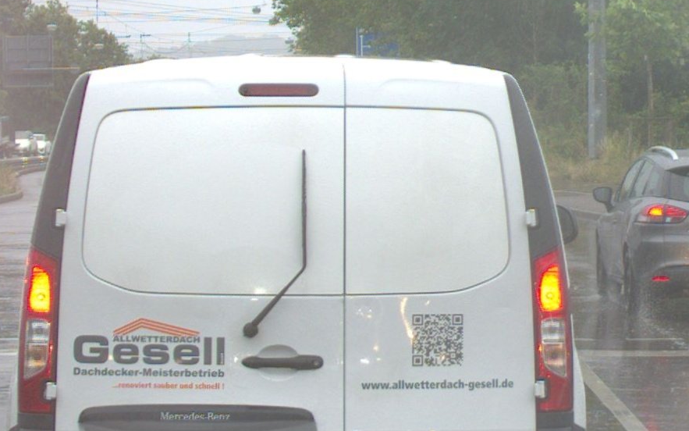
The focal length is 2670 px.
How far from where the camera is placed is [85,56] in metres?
7.66

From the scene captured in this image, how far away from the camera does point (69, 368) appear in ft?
25.1

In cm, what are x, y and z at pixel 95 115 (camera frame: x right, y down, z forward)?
(-71, -29, 771)

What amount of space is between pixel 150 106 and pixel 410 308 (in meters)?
0.95

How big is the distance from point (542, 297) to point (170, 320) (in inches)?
42.1

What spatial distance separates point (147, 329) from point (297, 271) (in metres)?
0.46

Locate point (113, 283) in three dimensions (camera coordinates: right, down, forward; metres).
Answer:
(-0.66, 0.19, 7.67)

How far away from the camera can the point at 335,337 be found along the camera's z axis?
25.1ft

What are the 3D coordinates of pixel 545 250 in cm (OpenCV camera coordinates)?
(58, 10, 765)

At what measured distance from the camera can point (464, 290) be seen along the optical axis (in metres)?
7.66

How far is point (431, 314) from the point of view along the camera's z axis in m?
7.63

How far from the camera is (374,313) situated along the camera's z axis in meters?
7.63

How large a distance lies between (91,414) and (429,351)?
0.98m

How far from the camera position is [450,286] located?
7626 mm

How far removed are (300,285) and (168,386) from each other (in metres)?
0.47

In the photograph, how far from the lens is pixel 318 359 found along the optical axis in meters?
7.63

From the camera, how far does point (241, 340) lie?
7643 mm

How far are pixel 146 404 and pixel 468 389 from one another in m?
0.92
